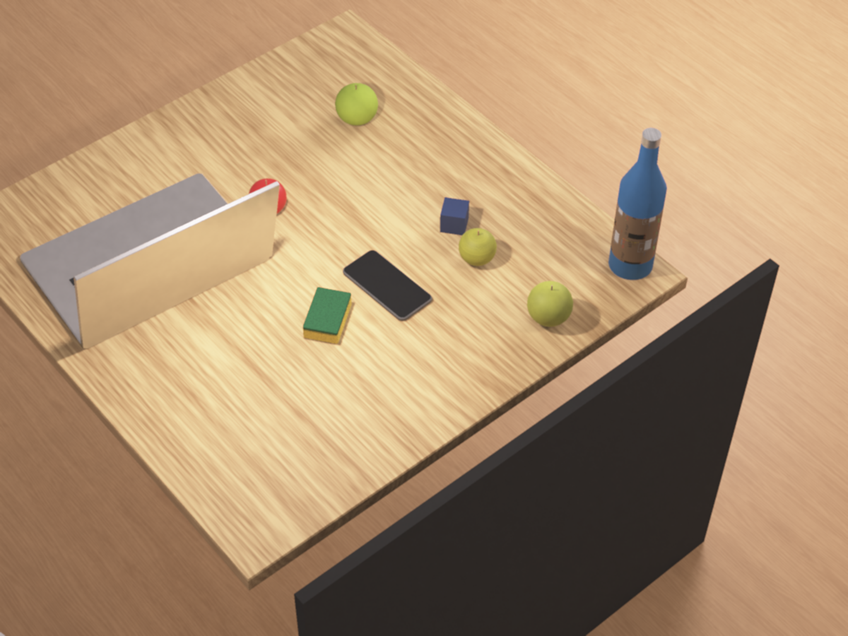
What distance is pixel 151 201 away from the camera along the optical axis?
2735 millimetres

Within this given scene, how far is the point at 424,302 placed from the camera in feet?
8.520

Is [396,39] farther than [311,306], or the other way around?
[396,39]

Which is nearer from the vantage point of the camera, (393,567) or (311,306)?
(393,567)

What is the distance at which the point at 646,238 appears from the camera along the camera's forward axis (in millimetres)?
2566

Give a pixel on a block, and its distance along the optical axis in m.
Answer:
[454,216], 2.674 m

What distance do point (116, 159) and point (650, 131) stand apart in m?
0.982

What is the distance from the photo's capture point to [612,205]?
3.665 metres

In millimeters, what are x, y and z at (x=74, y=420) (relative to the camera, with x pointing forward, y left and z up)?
(3253, 726, -214)

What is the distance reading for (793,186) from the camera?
3.708 meters

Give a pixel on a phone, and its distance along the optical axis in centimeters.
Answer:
(387,285), 262.0 centimeters

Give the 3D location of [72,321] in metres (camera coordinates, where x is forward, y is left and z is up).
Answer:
(2.559, 0.575, -0.005)

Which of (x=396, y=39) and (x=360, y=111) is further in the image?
(x=396, y=39)

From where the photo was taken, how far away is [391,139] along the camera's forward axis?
285.7cm

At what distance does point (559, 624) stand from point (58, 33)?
2.145m

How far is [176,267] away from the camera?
98.09 inches

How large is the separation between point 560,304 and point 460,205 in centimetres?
28.4

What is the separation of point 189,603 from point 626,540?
0.846 meters

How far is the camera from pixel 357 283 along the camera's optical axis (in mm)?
2623
